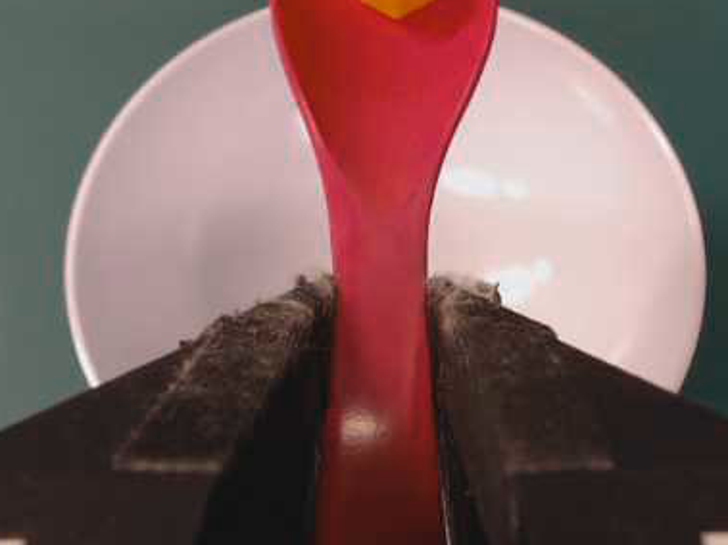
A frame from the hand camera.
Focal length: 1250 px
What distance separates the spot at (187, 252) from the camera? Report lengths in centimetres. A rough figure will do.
34 cm
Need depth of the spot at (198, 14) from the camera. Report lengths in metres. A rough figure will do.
0.43 m
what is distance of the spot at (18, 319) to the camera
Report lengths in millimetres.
370 mm
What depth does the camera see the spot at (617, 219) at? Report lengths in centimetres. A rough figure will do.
33 cm
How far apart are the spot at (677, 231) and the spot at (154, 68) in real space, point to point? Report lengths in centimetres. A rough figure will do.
19 cm
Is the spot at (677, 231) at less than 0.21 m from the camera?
no
